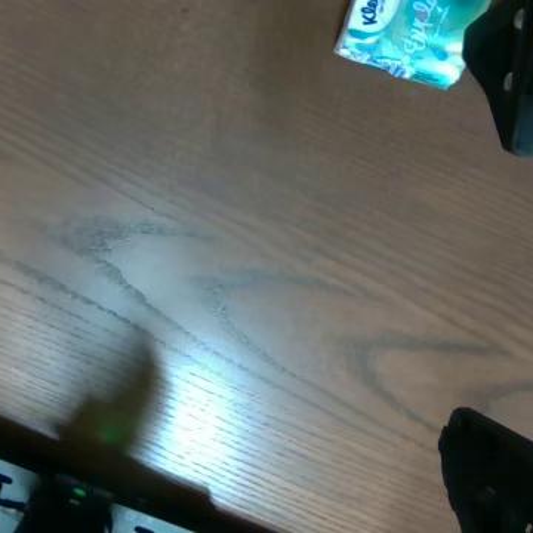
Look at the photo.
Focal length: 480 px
Operator: how far ahead of the gripper tips is the teal packet along its axis
A rough figure will do.
Robot: Around 9 inches.
Operator: Which way should you move, and how far in each direction, so you point directly at the teal packet? A rough figure will do.
Robot: Right: 4 inches; up: 3 inches.
